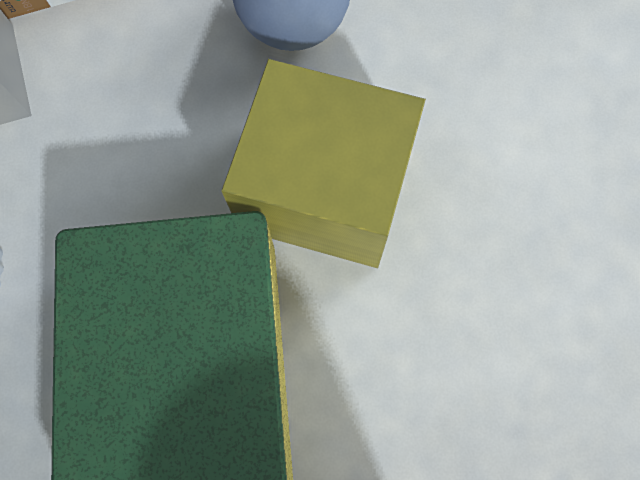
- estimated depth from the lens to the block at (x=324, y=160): 8 inches
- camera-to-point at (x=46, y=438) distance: 8 inches
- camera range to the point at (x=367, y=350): 9 inches
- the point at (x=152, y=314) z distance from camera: 7 inches
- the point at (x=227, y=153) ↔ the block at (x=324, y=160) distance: 2 inches
